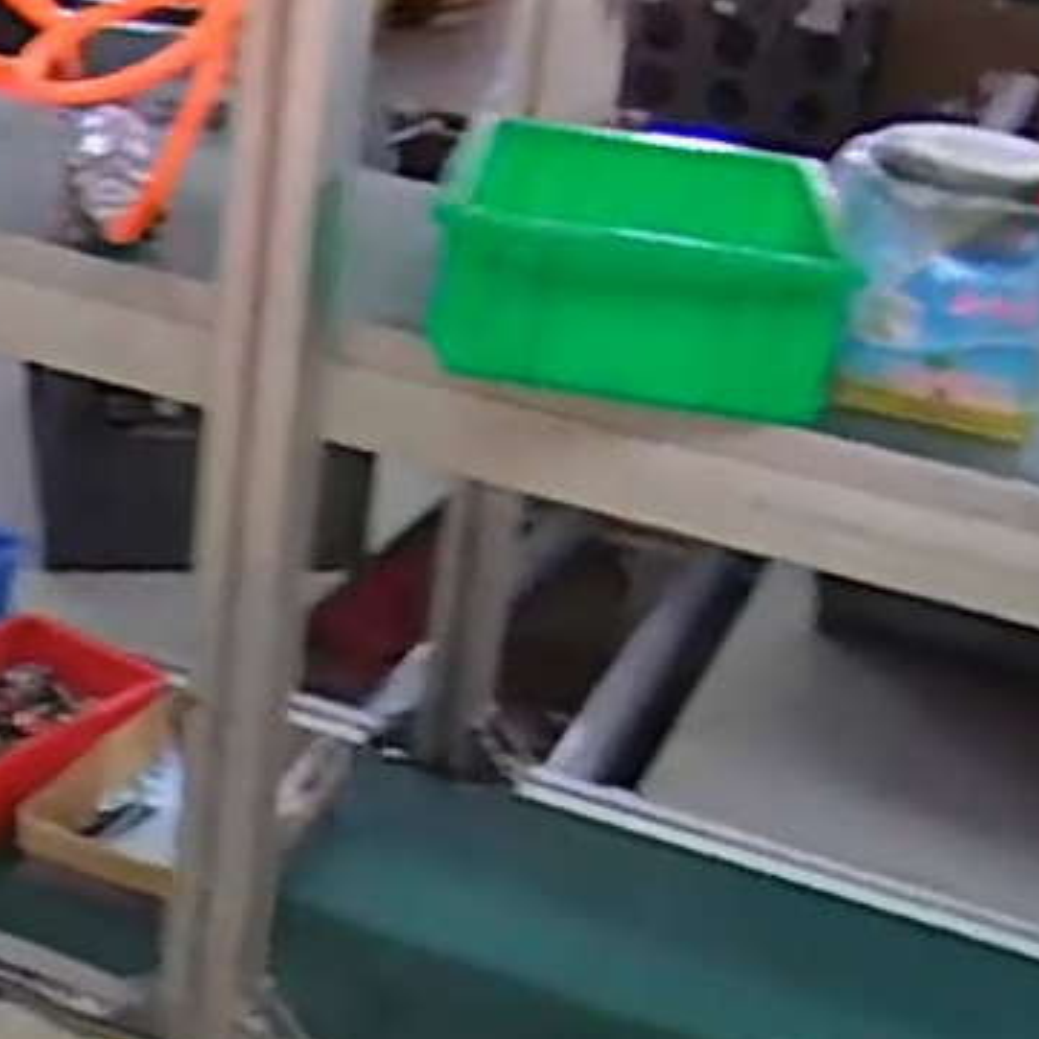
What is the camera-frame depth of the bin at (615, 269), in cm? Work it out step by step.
Edge pixels: (431, 214), (857, 280)
Actual span across the view ~ 20.1 cm
Span in pixels = sqrt((857 - 431)**2 + (280 - 214)**2) = 431 px
Focal length ~ 1730 px
Depth = focal length * actual span / span in pixels = 1730 * 20.1 / 431 = 80.7 cm
